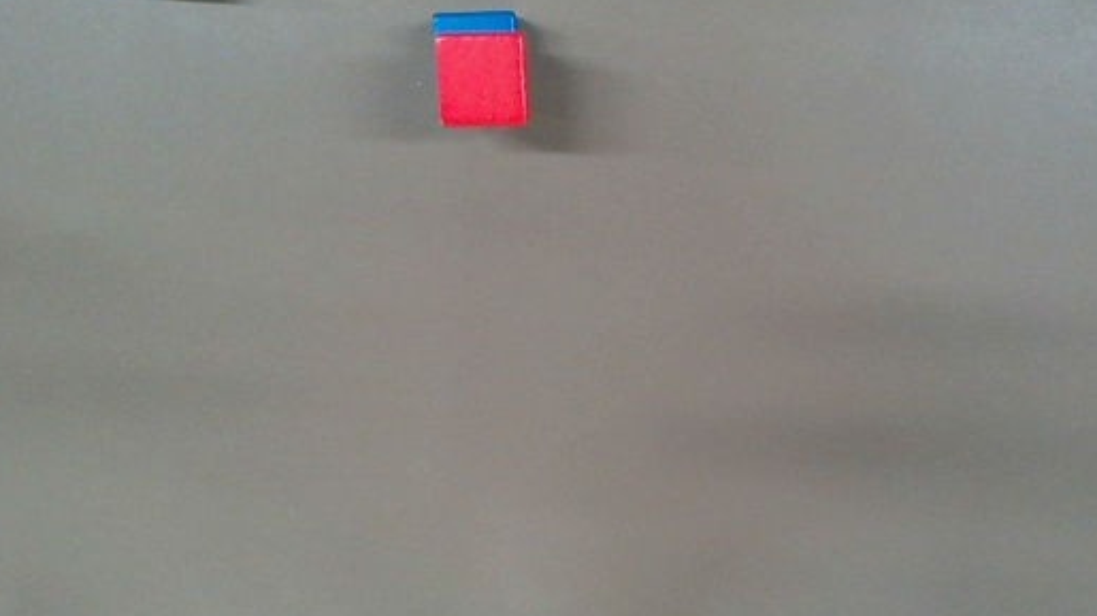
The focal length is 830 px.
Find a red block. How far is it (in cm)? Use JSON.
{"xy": [482, 67], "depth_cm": 46.9}
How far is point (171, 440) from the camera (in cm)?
62.8
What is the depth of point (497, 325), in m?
0.602
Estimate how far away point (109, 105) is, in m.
0.549
